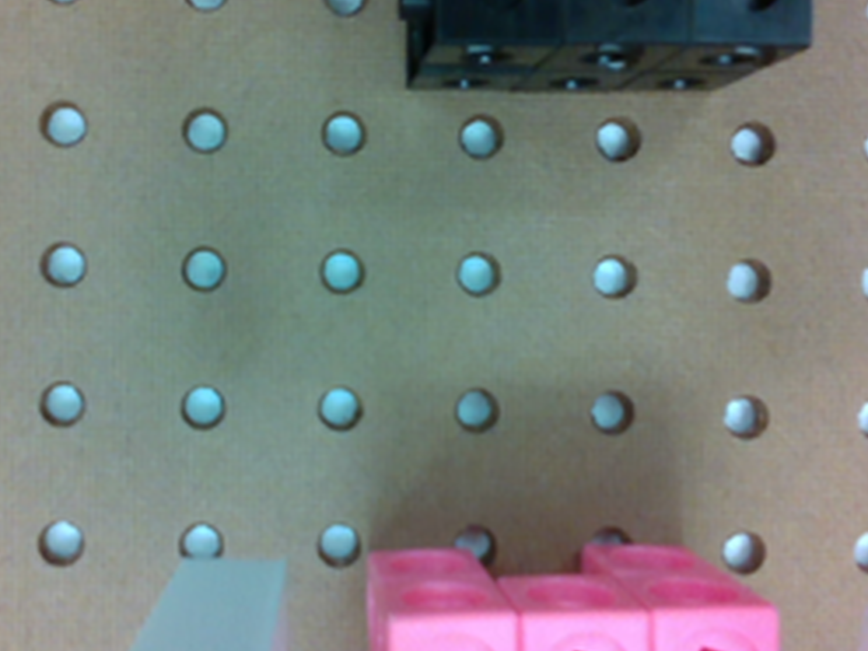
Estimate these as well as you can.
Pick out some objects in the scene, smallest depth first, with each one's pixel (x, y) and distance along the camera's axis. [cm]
1. black plastic block: [530, 57], 16.1 cm
2. black plastic block: [432, 75], 17.5 cm
3. black plastic block: [533, 82], 17.9 cm
4. black plastic block: [701, 82], 18.2 cm

